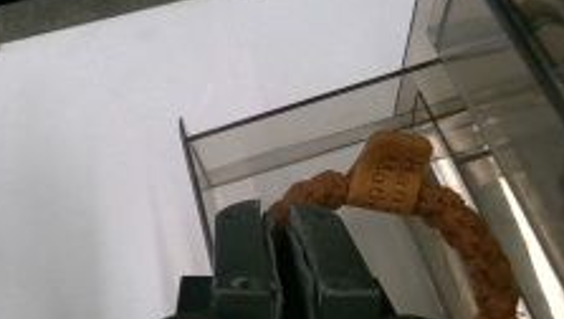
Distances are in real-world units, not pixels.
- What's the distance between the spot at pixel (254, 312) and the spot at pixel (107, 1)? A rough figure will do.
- The distance is about 47 in.
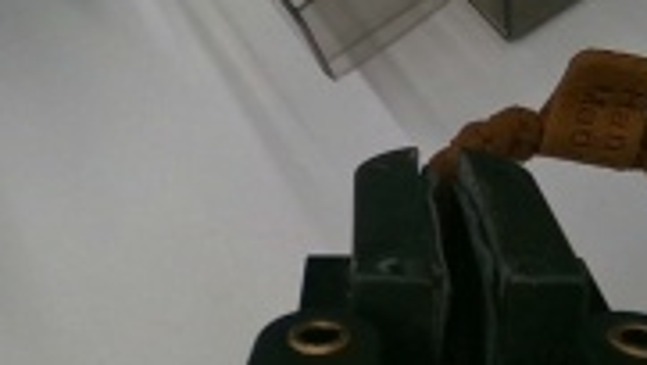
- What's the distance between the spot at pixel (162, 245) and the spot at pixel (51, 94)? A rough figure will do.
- The distance is about 3 in.
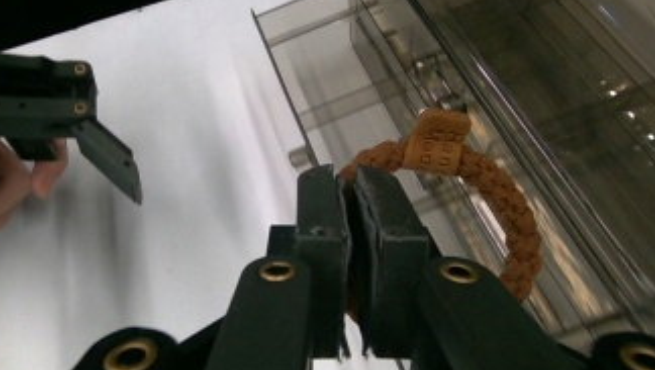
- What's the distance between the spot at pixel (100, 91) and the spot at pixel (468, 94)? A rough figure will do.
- The distance is about 11 in.
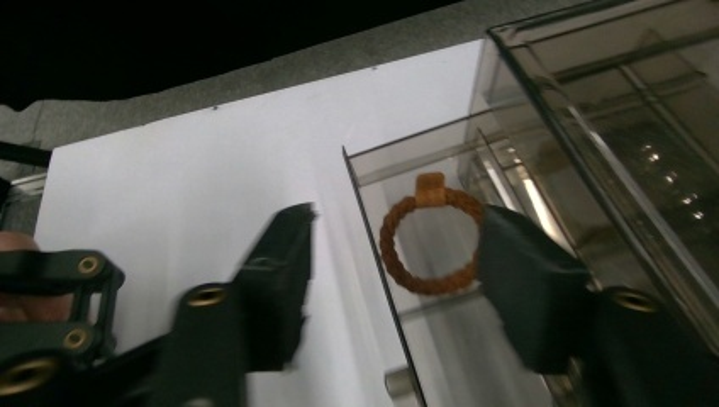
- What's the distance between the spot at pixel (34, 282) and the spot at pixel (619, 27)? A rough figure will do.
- The distance is about 9 in.
